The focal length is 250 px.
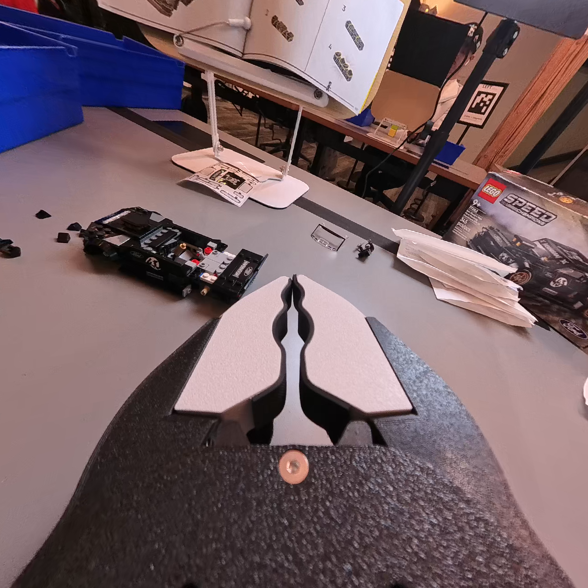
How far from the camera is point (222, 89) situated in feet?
5.711

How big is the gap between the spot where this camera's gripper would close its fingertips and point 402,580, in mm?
120

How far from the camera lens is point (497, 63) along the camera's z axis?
3239mm

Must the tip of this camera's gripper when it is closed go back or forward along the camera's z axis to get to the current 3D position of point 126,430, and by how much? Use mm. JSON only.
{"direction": "back", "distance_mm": 85}

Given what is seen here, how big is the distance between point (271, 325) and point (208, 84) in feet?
1.492

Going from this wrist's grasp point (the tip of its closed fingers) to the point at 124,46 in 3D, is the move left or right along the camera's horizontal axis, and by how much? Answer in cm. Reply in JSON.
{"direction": "left", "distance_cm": 44.8}

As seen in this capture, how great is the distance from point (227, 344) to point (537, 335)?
1.507 feet

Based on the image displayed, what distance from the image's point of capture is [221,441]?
0.057 meters

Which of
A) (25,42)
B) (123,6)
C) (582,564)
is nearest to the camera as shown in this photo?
(582,564)

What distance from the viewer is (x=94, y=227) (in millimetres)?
223

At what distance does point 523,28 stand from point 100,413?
5.310 metres

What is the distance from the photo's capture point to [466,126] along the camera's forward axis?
221.7 cm

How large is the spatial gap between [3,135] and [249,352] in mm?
462

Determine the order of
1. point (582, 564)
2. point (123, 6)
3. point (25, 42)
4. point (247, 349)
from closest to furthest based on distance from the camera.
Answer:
point (247, 349)
point (582, 564)
point (123, 6)
point (25, 42)

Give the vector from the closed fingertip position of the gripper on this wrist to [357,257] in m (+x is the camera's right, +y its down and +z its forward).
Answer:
(0.096, -0.048, 0.228)

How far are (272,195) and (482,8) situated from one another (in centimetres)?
39.1

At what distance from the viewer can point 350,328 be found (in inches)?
3.58

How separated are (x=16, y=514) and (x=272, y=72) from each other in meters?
0.458

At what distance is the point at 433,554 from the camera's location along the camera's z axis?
0.039 metres

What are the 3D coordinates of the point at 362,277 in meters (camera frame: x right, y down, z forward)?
(0.093, -0.023, 0.335)

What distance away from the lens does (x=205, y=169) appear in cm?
40.9

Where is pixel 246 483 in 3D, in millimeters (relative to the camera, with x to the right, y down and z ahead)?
(-9, 36, 47)

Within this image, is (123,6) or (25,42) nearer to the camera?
(123,6)

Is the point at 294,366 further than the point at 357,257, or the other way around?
the point at 357,257

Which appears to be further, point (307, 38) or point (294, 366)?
point (307, 38)

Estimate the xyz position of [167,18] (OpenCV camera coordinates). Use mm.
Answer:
(-157, -343, 307)

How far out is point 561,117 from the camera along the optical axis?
974 millimetres
